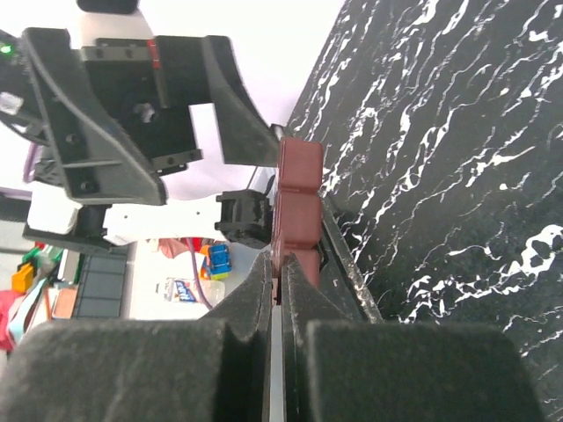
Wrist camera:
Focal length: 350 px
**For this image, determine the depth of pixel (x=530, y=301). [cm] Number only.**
26.7

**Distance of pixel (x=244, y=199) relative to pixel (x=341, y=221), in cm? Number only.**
15.4

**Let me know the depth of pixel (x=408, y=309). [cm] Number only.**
37.3

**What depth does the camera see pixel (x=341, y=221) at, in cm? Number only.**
51.1

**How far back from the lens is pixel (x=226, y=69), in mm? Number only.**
264

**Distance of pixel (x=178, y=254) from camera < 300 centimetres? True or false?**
True

